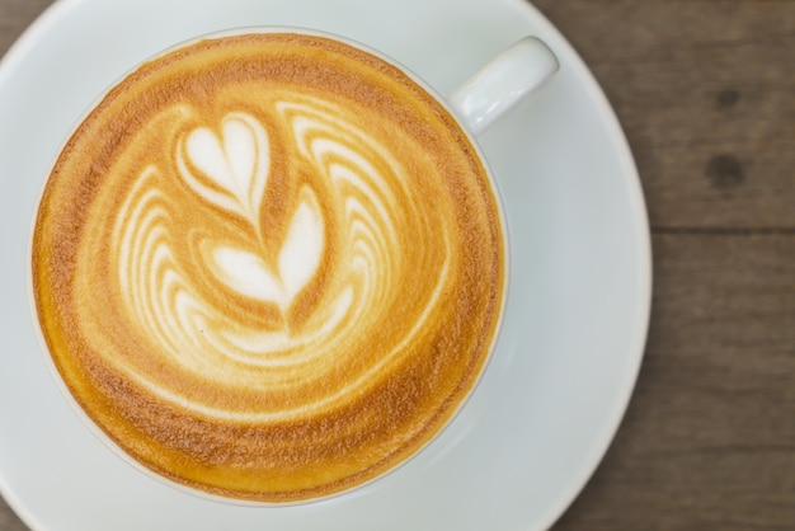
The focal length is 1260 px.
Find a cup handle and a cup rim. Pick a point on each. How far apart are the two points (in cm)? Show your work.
Cup handle: pixel (503, 83), depth ~ 26.6 cm
Cup rim: pixel (441, 428), depth ~ 27.1 cm
Difference in the image plane ~ 7.5 cm
Depth difference = 27.1 - 26.6 = 0.5 cm
Straight-line distance = sqrt(difference in the image plane**2 + depth difference**2) = sqrt(7.5**2 + 0.5**2) = 7.5 cm
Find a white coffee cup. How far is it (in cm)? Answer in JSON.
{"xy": [462, 107], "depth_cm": 26.9}
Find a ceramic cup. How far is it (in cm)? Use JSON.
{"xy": [297, 272], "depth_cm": 26.8}
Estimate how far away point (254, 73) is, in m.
0.267
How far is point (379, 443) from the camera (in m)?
0.271
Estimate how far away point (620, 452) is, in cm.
32.8
